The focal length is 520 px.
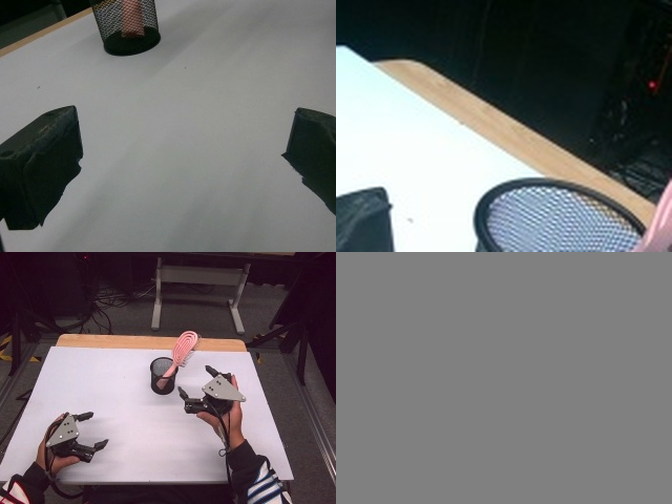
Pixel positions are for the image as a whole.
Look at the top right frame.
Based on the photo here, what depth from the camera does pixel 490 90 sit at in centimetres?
170.1

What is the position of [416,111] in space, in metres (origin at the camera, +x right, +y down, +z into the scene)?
(-0.084, -0.013, 0.544)

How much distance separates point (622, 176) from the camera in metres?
1.883

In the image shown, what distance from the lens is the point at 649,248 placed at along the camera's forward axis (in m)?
0.216

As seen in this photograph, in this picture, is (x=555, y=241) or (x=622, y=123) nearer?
(x=555, y=241)

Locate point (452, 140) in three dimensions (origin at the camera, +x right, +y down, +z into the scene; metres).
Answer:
(-0.046, 0.014, 0.507)

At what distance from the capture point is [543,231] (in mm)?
279

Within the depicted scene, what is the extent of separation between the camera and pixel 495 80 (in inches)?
66.81

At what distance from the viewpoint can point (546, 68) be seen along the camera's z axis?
1693 mm

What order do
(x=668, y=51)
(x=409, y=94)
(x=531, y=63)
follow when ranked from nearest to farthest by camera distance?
(x=409, y=94) → (x=531, y=63) → (x=668, y=51)

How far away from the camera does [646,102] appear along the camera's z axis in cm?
198.4

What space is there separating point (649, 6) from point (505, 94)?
2.361 feet

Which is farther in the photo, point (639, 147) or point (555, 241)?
point (639, 147)

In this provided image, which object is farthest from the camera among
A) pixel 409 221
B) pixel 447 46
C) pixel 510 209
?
pixel 447 46

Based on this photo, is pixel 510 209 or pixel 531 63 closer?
pixel 510 209

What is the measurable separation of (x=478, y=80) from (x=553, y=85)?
23.7 centimetres

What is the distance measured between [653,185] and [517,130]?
139.3 centimetres

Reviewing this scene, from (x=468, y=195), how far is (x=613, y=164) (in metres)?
1.529

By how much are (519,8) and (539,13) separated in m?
0.073

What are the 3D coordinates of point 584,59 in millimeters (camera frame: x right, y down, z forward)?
(252, -207, 1614)

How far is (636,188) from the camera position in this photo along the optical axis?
71.83 inches

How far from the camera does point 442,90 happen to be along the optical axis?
653 mm

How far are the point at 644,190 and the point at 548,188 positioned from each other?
1.632 metres
